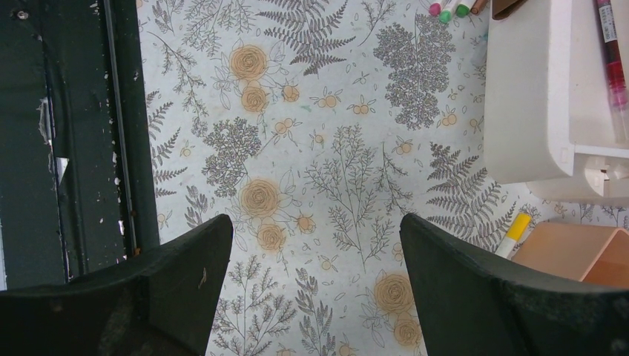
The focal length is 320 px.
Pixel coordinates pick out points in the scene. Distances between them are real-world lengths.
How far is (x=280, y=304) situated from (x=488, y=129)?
25.4 cm

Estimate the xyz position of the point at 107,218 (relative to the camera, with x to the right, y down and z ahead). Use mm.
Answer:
(-217, 38, 330)

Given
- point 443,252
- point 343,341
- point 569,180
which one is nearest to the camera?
point 443,252

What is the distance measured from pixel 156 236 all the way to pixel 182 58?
0.19 metres

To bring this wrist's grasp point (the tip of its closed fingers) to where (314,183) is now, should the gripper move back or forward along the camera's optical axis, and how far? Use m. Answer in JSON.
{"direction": "forward", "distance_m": 0.189}

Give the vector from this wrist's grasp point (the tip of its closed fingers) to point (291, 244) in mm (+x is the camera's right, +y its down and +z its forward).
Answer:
(-26, 47, 184)

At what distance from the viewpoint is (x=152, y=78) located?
1.122 ft

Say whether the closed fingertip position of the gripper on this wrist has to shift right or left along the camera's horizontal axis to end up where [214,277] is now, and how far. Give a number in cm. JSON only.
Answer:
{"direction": "left", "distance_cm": 3.9}

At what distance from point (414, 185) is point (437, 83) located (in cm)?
11.5

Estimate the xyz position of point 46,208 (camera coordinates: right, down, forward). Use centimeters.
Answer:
(-27.8, 2.7, 32.6)

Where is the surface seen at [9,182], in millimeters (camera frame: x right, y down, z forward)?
(-317, 1, 327)

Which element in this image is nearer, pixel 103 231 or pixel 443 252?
pixel 443 252

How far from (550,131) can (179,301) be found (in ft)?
0.72

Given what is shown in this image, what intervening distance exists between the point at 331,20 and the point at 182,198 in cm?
25.1

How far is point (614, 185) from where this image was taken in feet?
0.86

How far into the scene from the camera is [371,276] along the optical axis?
333mm

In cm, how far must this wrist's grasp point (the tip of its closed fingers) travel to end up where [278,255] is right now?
19.6

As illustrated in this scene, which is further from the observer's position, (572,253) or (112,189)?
(112,189)

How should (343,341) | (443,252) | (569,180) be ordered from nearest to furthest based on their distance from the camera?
(443,252) < (569,180) < (343,341)

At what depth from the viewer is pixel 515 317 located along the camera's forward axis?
63 millimetres

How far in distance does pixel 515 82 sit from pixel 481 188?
0.14m

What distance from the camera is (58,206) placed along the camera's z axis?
0.33 m

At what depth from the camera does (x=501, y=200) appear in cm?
34.2

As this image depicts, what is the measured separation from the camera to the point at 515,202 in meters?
0.34

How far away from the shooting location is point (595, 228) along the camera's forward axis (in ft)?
0.90

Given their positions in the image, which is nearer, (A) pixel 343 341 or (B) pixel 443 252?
(B) pixel 443 252

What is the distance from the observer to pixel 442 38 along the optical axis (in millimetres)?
353
